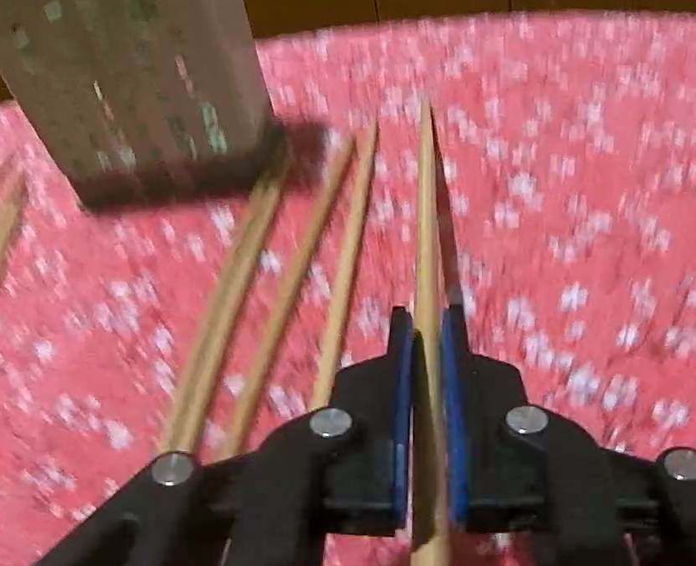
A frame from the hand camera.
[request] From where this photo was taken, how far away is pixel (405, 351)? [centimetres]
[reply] 10.5 cm
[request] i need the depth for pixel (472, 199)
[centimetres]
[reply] 22.2 cm
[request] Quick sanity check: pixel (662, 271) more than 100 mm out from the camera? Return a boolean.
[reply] True
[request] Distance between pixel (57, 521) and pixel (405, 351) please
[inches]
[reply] 6.4 in
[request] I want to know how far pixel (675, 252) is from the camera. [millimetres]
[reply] 180 mm
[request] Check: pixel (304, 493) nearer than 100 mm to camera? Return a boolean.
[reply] True
